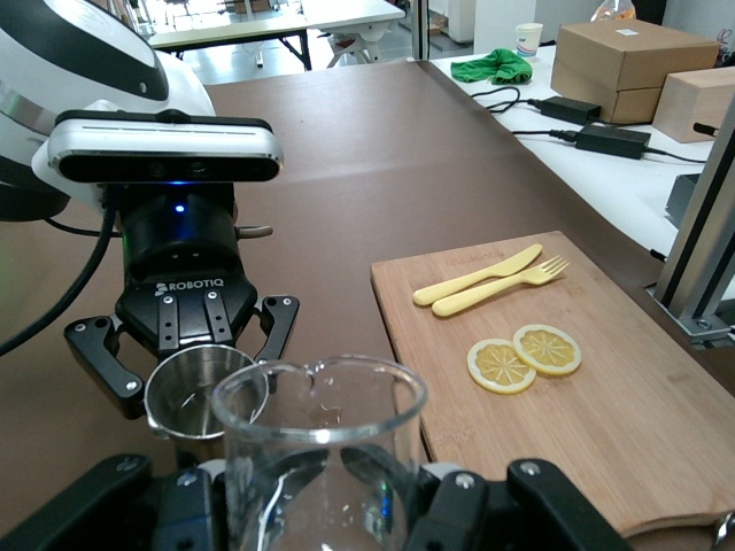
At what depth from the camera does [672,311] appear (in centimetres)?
42.2

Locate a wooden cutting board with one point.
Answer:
(642,413)

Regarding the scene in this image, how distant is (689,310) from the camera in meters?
0.410

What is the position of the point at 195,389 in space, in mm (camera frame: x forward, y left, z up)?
(218, 86, -55)

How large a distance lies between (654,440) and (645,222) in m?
0.354

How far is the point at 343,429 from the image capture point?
10.0cm

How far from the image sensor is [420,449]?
0.345 metres

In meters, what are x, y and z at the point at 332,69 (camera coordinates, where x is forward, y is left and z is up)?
(1.355, 0.117, 0.638)

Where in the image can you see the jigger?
(207, 394)

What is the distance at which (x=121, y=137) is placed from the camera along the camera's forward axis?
0.199 metres

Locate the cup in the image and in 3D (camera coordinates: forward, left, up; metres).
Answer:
(319, 449), at (0.101, 0.012, -0.039)

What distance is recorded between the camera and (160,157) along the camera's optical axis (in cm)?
20.8

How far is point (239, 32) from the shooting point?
2212 mm

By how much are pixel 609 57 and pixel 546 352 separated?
0.686 meters

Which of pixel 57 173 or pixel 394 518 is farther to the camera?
pixel 57 173

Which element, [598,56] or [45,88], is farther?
[598,56]

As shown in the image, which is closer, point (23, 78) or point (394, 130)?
point (23, 78)

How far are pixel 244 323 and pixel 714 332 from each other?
16.35 inches

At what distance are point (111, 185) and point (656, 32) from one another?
1.003 meters

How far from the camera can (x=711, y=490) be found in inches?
11.30
